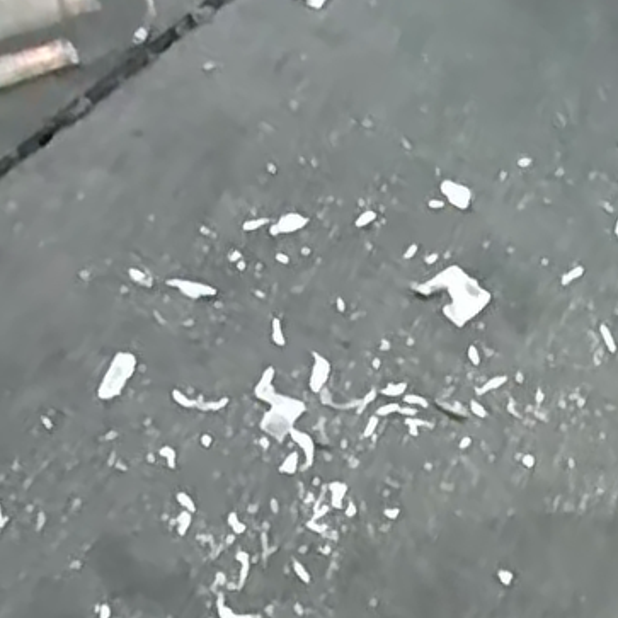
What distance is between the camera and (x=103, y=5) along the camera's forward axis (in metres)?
0.478

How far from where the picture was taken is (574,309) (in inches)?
15.17

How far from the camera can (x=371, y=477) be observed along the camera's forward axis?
360 mm

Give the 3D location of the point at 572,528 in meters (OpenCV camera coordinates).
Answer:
(0.080, 0.066, 0.341)

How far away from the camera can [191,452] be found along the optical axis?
37.3 cm

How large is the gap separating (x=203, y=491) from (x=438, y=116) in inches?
6.97

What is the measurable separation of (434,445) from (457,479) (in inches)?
0.55

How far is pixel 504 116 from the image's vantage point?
1.446 ft

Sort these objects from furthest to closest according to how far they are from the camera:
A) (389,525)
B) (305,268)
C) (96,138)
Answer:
(96,138)
(305,268)
(389,525)

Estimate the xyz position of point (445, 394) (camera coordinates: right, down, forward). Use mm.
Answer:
(45, 28, 373)

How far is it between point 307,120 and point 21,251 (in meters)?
0.118

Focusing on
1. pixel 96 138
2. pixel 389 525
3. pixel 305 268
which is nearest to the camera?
pixel 389 525

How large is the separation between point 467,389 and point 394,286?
0.161 feet

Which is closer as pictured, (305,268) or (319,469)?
(319,469)

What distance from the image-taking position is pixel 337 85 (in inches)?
17.99

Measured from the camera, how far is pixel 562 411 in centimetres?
36.4

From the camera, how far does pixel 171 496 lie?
1.196 ft

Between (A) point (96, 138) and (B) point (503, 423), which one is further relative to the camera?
(A) point (96, 138)

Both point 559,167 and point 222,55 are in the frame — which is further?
point 222,55

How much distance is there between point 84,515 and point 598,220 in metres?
0.203

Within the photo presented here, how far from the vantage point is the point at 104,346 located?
399 millimetres

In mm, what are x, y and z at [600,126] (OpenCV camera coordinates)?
(112, -70, 430)

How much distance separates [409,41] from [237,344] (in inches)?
6.29
